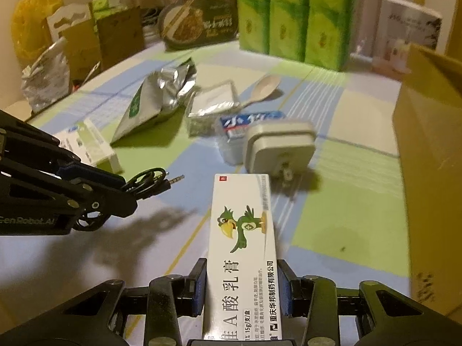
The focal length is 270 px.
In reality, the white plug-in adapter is 62 millimetres wide.
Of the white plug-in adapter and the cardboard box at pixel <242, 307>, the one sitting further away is the white plug-in adapter.
